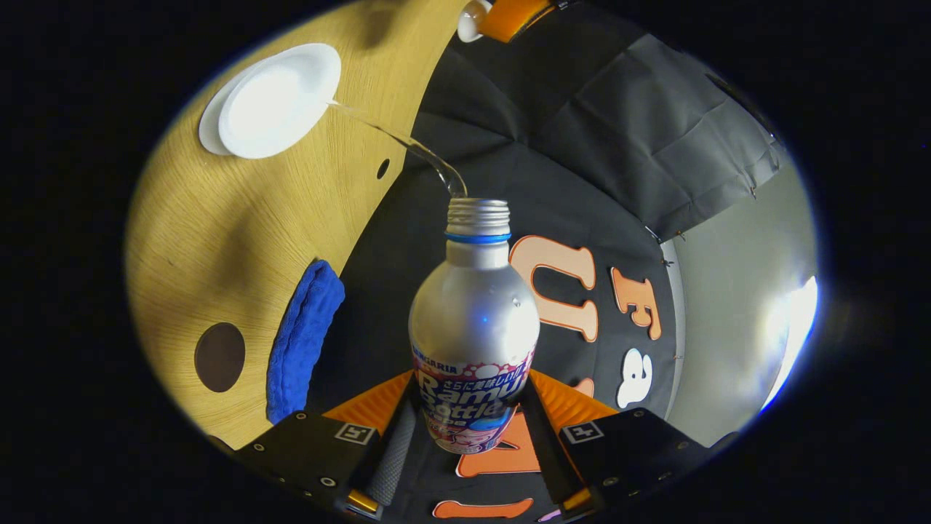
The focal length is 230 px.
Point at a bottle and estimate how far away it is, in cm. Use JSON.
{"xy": [473, 324], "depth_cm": 8.4}
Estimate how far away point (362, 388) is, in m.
0.356
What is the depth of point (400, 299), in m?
0.455
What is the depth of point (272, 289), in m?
0.207
